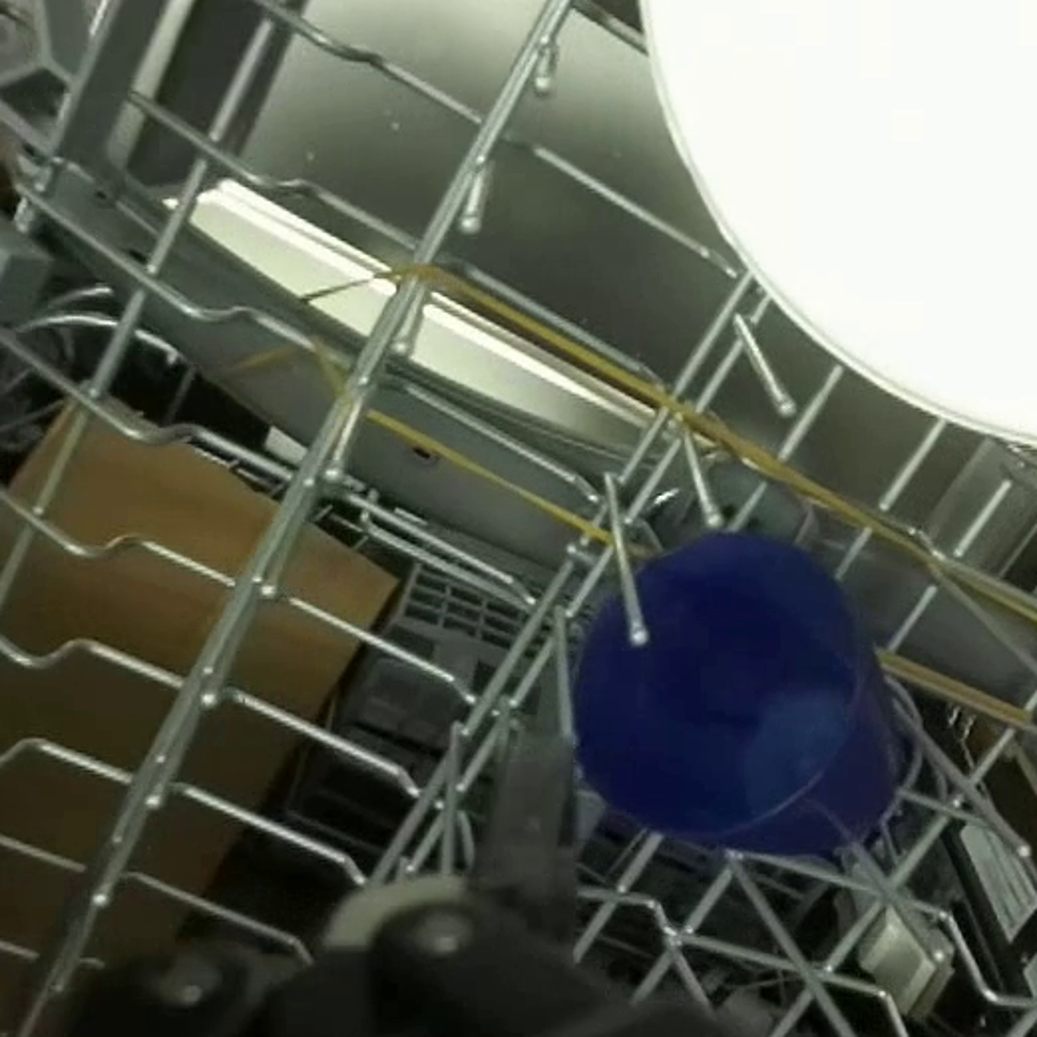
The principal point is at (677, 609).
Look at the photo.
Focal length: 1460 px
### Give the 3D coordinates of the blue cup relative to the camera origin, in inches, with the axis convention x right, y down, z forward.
(0.6, 1.3, 14.2)

